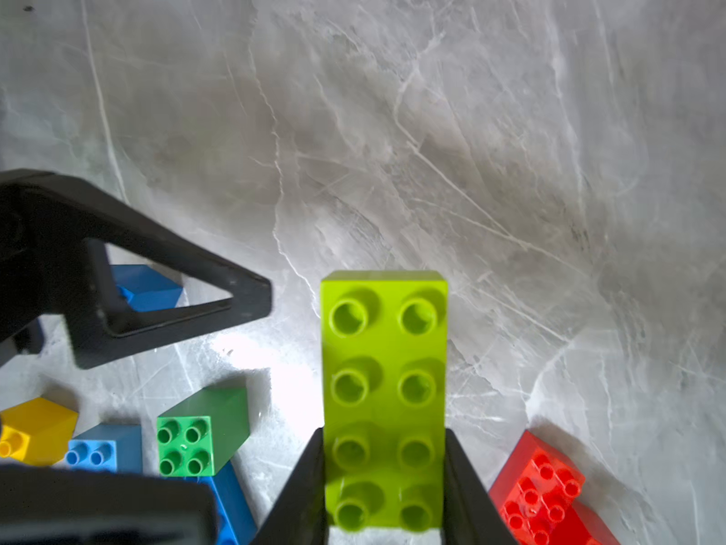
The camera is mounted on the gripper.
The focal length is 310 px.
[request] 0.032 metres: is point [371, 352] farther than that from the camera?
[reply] yes
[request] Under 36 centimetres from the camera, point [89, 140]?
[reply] yes
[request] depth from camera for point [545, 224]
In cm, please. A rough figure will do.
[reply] 18
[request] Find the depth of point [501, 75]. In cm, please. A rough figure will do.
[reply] 18
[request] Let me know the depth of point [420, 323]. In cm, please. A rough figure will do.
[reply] 7
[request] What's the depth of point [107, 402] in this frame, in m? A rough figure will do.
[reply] 0.23
